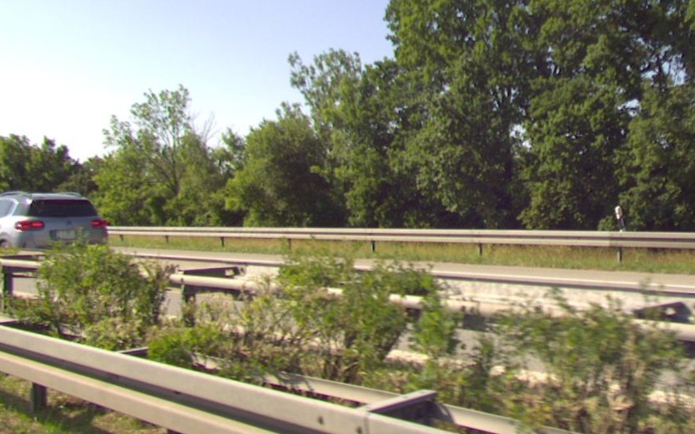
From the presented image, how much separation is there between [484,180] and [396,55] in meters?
19.4

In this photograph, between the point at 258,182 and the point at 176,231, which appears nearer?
the point at 176,231

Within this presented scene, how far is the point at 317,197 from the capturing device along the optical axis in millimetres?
60406

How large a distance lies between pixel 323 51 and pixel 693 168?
33.8 m

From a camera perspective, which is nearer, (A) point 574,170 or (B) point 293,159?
(A) point 574,170

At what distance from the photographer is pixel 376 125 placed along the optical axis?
54859mm

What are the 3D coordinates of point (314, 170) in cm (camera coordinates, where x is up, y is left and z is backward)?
(346, 235, -6239)

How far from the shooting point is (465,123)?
37334 millimetres

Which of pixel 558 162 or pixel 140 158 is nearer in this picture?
pixel 558 162

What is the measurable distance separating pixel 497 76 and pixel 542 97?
390 cm

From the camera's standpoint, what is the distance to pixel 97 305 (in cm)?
1038

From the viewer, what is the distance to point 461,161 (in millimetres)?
37468

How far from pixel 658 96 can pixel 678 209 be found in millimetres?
5203

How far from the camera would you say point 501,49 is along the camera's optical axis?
48578 mm

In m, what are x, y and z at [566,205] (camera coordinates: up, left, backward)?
(0.65, -12.39, -44.74)

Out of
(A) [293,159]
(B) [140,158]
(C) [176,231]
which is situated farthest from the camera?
(B) [140,158]

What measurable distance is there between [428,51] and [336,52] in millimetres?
13744

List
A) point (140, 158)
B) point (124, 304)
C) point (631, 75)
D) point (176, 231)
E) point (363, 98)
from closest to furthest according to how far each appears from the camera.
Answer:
point (124, 304) < point (176, 231) < point (631, 75) < point (363, 98) < point (140, 158)

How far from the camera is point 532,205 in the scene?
45.1 m

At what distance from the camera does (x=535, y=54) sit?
160 ft

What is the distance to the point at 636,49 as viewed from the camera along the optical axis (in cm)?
3817

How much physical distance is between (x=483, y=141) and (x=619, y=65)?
7.56 metres

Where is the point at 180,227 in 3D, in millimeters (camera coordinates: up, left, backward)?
(-168, 2800, -14558)
